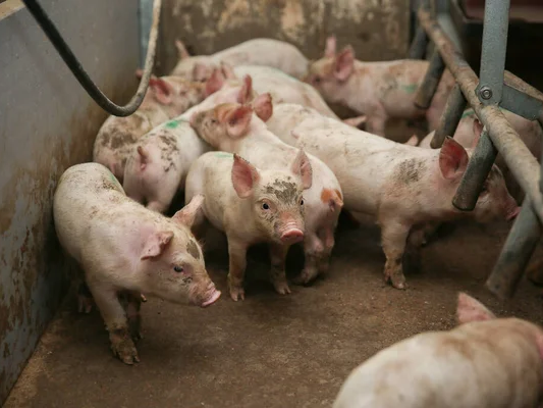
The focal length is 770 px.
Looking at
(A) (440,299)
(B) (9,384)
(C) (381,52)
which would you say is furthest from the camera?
(C) (381,52)

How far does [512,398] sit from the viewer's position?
7.66ft

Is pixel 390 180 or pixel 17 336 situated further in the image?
pixel 390 180

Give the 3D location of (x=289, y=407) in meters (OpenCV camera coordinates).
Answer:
(0.08, 0.84, 3.18)

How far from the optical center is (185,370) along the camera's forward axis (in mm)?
3432

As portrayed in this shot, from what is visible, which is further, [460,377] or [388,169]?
[388,169]

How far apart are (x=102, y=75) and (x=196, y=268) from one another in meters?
2.24

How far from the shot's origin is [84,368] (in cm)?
345

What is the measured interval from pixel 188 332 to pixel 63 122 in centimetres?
131

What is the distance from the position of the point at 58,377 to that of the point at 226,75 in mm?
2836

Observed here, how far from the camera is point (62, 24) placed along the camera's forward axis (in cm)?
417

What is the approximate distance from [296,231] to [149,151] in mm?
1279

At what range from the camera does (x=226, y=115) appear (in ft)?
14.9

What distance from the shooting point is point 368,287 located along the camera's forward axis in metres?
4.22

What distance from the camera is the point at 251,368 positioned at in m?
3.45

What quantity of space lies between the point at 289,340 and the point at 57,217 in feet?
4.10

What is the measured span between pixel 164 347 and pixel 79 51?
1.91 meters

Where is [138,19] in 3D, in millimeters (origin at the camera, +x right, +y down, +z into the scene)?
(-1103, -1519, 6341)

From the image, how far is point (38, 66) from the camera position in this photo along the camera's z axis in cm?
366

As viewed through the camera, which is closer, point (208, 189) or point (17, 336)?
point (17, 336)

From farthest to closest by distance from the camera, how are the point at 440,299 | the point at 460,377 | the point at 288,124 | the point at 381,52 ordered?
the point at 381,52 > the point at 288,124 > the point at 440,299 > the point at 460,377

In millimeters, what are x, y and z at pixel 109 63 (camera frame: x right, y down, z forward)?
(-1108, -958, 5251)

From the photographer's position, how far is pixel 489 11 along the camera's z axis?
3.36 meters
